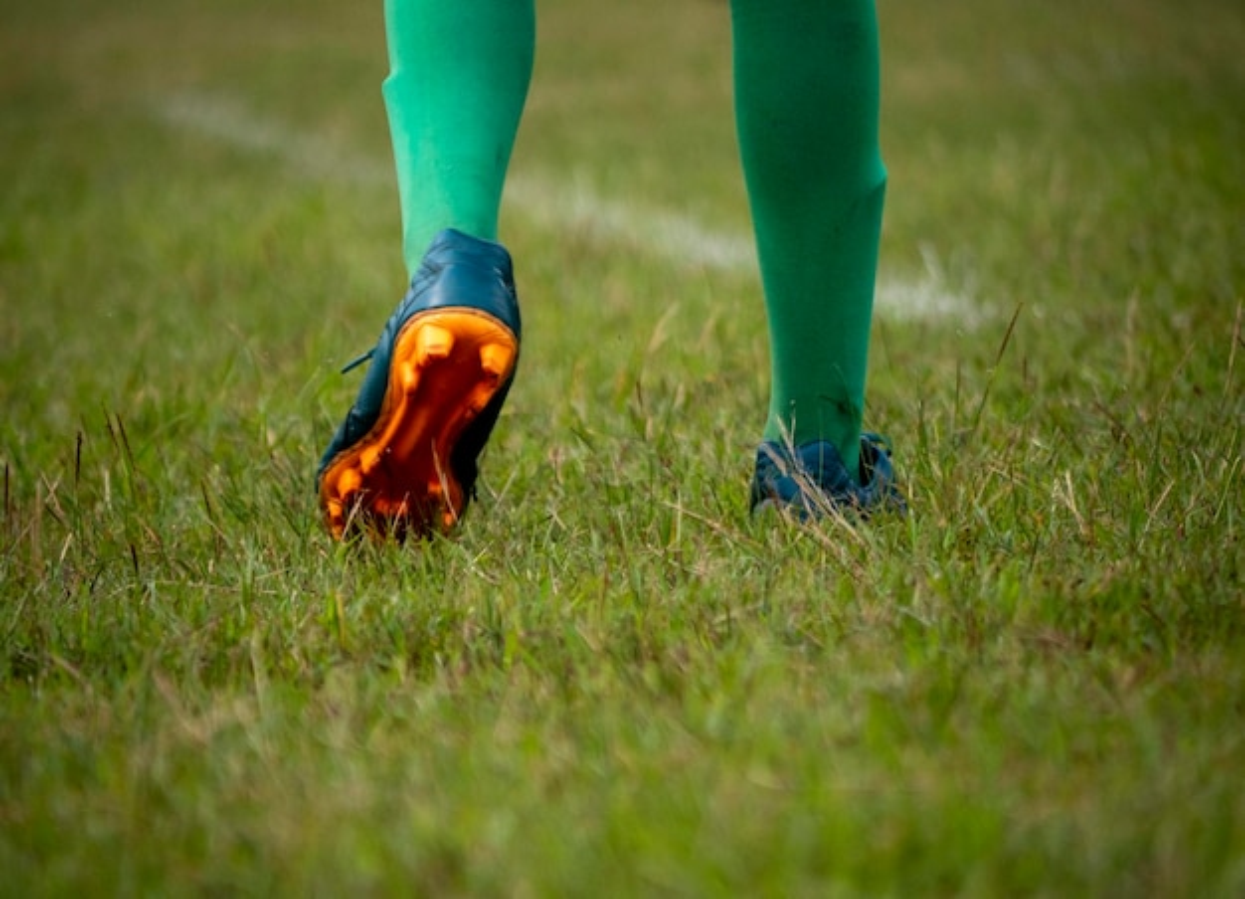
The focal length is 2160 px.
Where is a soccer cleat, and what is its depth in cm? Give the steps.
Pixel: (428, 394)
Edges: (372, 530), (492, 243)
Apparent size = √((492 − 372)² + (530 − 243)²) = 311 px
True size ≈ 22.0 cm
Distance from the camera = focal length × true size / apparent size = 2160 × 22.0 / 311 = 152.8 cm
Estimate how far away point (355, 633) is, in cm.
147.2
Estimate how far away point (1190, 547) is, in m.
1.49
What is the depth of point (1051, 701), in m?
1.33
